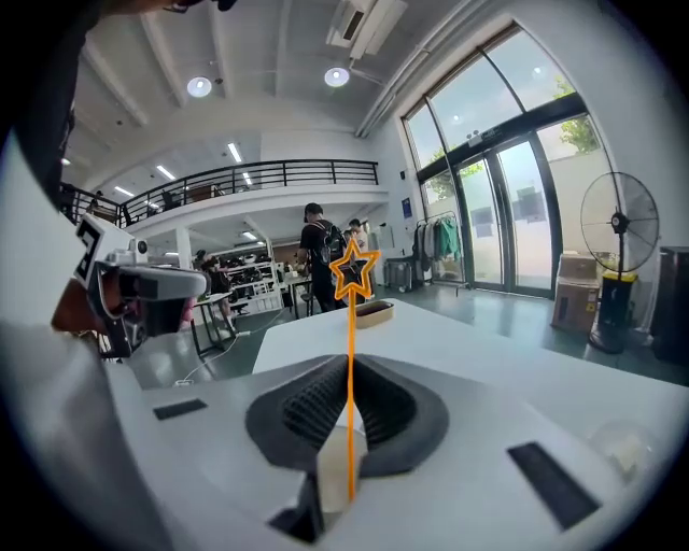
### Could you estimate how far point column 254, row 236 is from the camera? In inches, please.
227.2 in

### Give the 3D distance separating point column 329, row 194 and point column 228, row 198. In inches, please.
100.9 in

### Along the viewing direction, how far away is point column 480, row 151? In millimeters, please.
2062 mm

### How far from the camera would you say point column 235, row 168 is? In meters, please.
3.393 m

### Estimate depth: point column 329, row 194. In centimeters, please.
411.1 cm

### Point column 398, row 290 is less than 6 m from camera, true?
Yes

